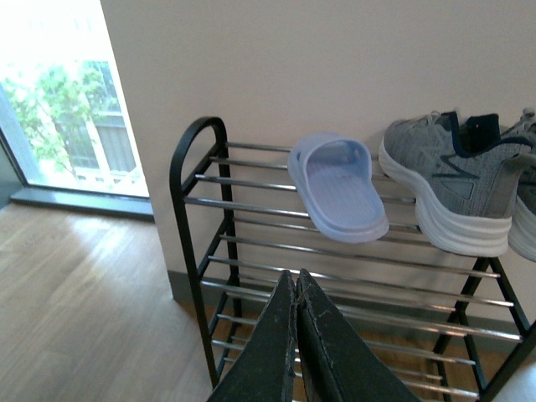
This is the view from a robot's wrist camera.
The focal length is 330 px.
The slipper @ (330, 165): how wide?
A: 8.8 cm
B: 19.1 cm
C: 4.1 cm
A: 8.8 cm
What's the distance from my viewpoint to the shoe @ (462, 171)?
A: 31.0 cm
B: 14.3 cm
A: 31.0 cm
So how far is the slipper @ (330, 165) from the shoe @ (462, 171)?
A: 18.0 cm
B: 9.6 cm
C: 5.1 cm
A: 18.0 cm
depth of the slipper @ (330, 165)
A: 65.7 cm
B: 93.9 cm
C: 134.2 cm
D: 46.0 cm
D: 46.0 cm
